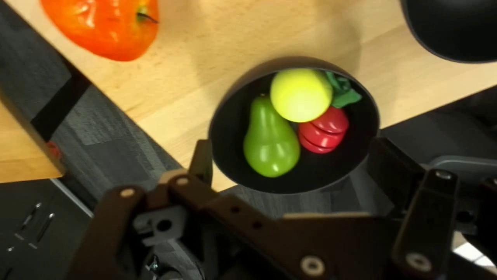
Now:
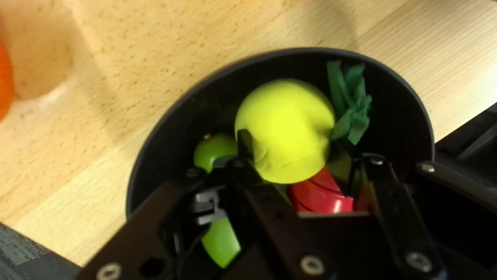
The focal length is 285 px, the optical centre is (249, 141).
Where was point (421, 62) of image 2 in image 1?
[404, 65]
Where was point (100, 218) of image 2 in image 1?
[184, 127]
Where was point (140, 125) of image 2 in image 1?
[216, 78]
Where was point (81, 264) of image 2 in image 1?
[168, 150]
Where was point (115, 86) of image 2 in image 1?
[206, 55]
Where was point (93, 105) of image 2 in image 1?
[192, 64]
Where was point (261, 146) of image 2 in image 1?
[283, 107]
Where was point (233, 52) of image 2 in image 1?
[278, 44]
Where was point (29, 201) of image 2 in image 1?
[148, 110]
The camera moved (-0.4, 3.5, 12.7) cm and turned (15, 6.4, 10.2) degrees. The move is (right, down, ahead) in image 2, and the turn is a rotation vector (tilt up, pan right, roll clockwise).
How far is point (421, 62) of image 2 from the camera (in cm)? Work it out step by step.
Same point in image 1: (404, 65)
Lens distortion: small
With the camera's turn undone = (404, 65) rotated by (-15, -6.4, -10.2) degrees = (352, 122)
Disparity in x = 352 - 421 = -69 px
Pixels from centre = 352 - 249 = 103 px
Depth = (focal length * move right - pixels from centre * move ahead) / disparity = (285 * (-0.4) - 103 * 12.7) / (-69) = (-114 - 1308.1) / (-69) = -1422.1 / (-69) = 20.6 cm
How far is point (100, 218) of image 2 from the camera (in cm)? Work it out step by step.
Same point in image 1: (184, 127)
Lens distortion: small
With the camera's turn undone = (184, 127) rotated by (-15, -6.4, -10.2) degrees = (152, 219)
Disparity in x = 152 - 100 = 52 px
Pixels from centre = 152 - 249 = -97 px
Depth = (focal length * move right - pixels from centre * move ahead) / disparity = (285 * (-0.4) - (-97) * 12.7) / 52 = (-114 - (-1231.9)) / 52 = 1117.9 / 52 = 21.5 cm
